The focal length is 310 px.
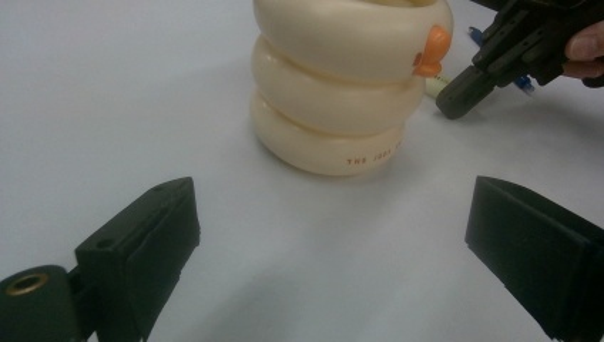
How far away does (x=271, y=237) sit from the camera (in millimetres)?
162

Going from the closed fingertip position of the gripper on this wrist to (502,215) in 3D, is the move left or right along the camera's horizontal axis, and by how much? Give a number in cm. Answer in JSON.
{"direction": "right", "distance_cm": 4.2}

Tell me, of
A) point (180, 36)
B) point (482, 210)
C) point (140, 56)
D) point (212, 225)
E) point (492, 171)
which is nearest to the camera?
point (482, 210)

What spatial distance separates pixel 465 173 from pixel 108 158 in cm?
23.2

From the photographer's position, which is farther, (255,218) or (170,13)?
(170,13)

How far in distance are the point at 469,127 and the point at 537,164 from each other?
0.06 m

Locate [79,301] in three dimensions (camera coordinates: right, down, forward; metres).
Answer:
(-0.039, 0.023, 0.054)

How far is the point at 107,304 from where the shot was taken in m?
0.06

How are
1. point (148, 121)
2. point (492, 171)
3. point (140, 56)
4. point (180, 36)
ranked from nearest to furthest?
point (148, 121) < point (492, 171) < point (140, 56) < point (180, 36)

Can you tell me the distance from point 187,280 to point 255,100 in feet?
0.35

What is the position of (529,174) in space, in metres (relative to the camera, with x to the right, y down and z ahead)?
(0.170, 0.002, 0.229)

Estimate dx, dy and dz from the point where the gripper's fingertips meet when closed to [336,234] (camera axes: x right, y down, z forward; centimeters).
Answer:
(0.9, 2.7, 5.5)

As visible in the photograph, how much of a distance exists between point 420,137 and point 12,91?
287 millimetres

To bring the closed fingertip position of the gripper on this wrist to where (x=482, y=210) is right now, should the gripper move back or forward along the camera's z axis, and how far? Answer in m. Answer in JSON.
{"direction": "back", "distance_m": 0.027}

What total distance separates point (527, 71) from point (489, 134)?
53 mm

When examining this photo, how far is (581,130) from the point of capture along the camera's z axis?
0.29 metres

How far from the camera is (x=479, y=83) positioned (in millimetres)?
240

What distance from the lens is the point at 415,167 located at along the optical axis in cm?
21.5

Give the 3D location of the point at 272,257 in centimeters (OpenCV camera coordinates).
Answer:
(-1.5, 4.3, 15.4)

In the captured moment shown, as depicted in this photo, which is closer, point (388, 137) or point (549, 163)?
point (388, 137)

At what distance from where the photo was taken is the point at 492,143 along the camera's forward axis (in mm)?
250

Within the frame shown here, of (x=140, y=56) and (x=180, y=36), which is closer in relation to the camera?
(x=140, y=56)

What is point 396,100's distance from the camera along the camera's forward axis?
15.6 centimetres

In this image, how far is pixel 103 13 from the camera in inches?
11.53

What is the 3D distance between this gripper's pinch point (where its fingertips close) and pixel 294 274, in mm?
57

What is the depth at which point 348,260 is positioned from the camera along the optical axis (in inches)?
6.29

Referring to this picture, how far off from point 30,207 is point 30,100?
3.61 inches
